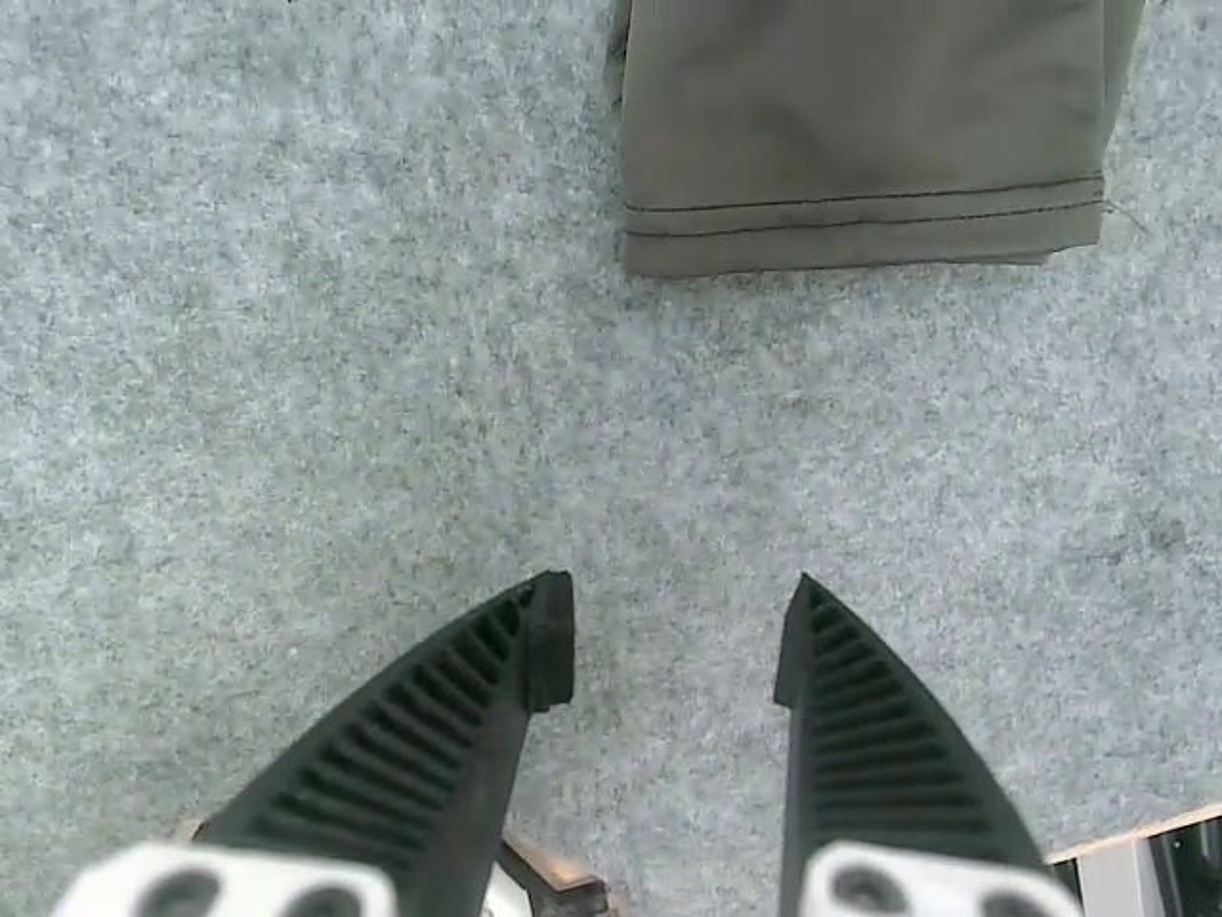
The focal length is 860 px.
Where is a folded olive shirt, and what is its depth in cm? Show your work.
Location: (860, 115)
Edges: (621, 138), (1108, 138)
Size in pixels = 1108 - 621 = 487 px
Physical size: about 13.9 cm
Distance = focal length * physical size / size in pixels = 860 * 13.9 / 487 = 24.5 cm
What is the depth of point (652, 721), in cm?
27.0
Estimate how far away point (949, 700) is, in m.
0.29
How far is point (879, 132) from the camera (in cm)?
24.0
